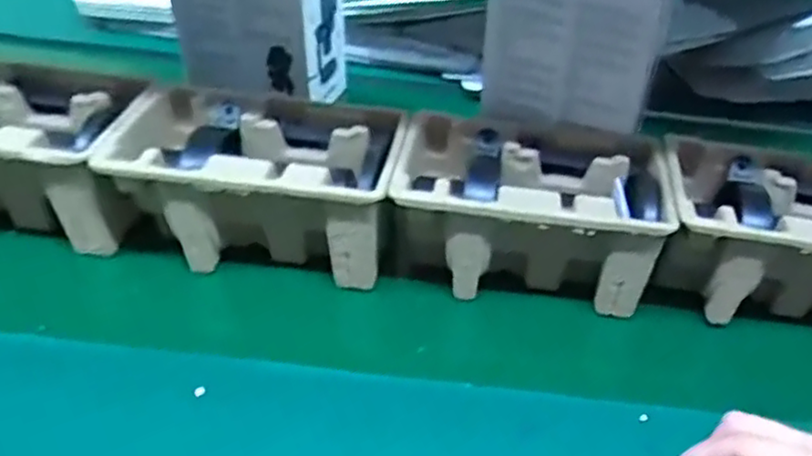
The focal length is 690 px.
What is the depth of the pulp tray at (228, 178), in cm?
60.4
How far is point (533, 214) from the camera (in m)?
0.56
